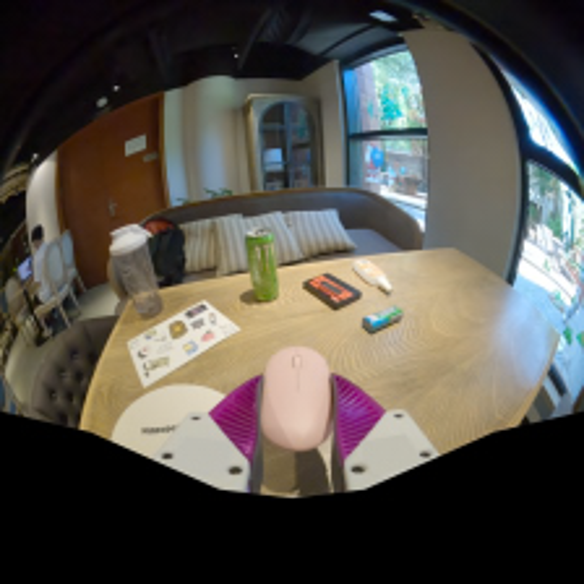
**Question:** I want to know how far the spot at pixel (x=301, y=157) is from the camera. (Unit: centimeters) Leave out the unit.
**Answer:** 244.6

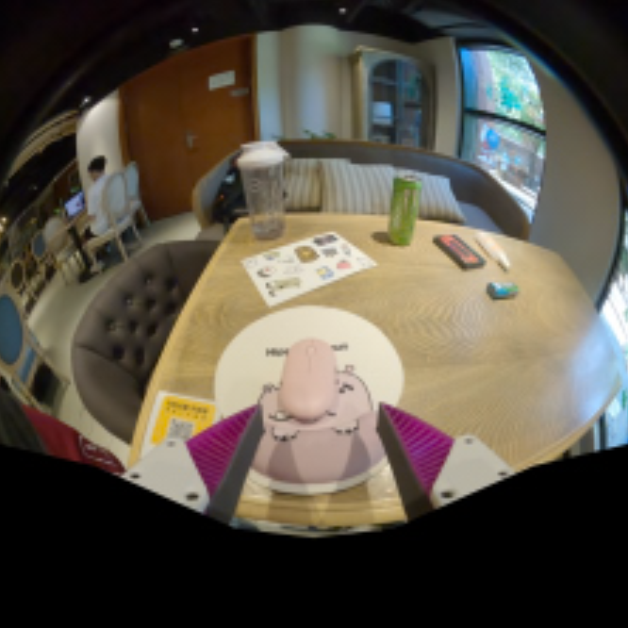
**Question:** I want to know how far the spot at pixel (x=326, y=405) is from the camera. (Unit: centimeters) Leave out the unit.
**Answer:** 24.8

